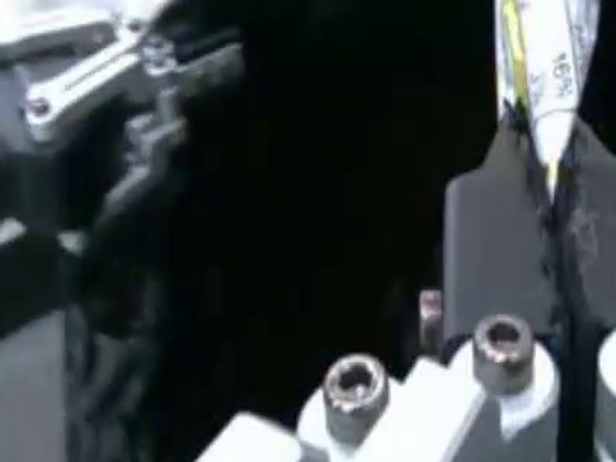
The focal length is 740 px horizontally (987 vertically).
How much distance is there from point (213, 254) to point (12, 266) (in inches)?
16.76

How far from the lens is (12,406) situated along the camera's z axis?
734 millimetres

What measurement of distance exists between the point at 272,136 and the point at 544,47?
0.719 ft

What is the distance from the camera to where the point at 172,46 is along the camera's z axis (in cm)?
30.4

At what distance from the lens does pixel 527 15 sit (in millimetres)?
114

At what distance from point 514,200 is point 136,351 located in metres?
0.20

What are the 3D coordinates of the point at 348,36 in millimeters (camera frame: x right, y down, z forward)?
(18, -63, 318)

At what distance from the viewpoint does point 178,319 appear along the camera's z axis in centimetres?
30.7

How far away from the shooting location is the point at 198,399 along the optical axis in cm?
31.2

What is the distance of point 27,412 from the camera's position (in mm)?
738

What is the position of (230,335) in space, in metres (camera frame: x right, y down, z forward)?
(-0.030, 0.032, 0.324)

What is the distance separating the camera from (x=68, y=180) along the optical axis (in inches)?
10.72

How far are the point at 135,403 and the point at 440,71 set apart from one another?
0.16 m

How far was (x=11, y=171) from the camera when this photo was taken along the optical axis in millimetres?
266

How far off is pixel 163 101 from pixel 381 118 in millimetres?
97

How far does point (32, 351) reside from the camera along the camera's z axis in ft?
2.35

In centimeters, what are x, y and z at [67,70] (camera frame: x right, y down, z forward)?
(-8.3, -4.3, 28.1)
